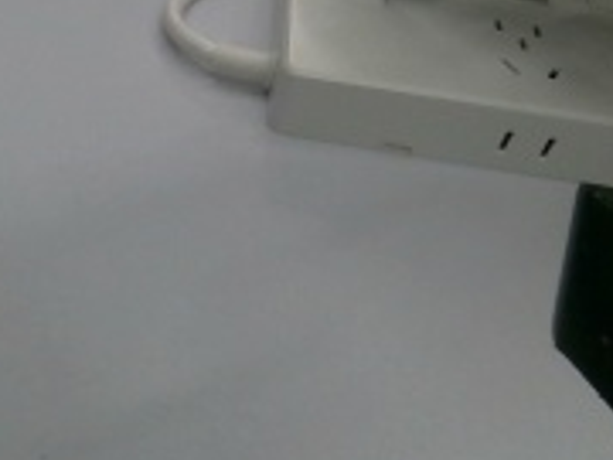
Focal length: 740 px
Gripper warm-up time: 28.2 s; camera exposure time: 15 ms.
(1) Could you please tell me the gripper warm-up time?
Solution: 28.2 s
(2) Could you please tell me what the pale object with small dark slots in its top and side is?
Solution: It is a white power strip.
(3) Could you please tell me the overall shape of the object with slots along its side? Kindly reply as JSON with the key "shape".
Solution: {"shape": "rectangular box"}
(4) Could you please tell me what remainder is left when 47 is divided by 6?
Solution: The remainder is 5.
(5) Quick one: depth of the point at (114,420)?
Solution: About 16.3 cm.
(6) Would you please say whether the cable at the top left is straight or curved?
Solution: It is curved.
